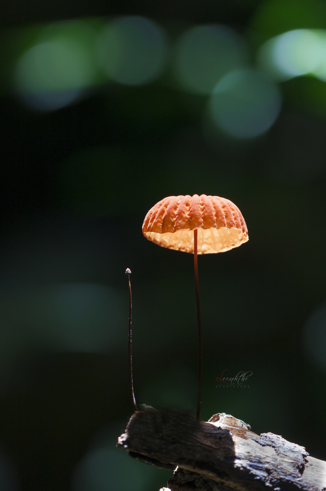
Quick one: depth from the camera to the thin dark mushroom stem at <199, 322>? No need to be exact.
0.07 m.
